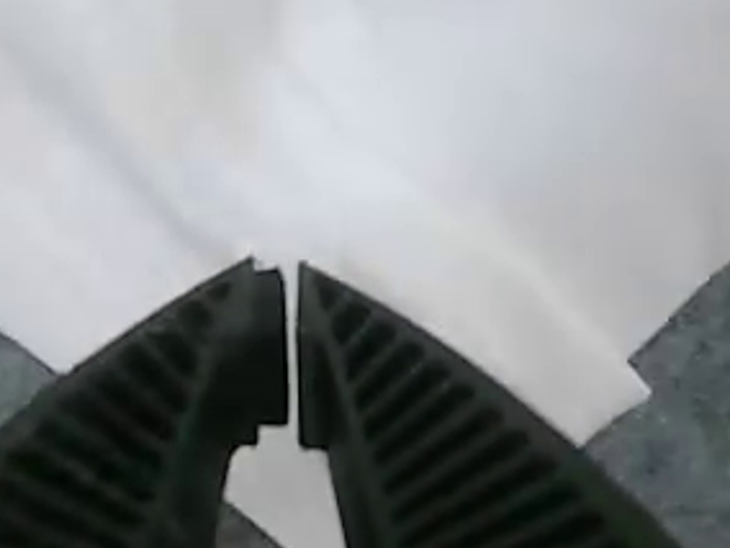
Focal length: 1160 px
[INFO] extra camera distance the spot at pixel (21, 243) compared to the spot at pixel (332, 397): 1.4 inches
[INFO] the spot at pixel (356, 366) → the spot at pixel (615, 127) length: 2.6 inches
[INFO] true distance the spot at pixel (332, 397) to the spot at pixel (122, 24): 2.2 inches
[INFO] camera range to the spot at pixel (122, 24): 5.6 inches
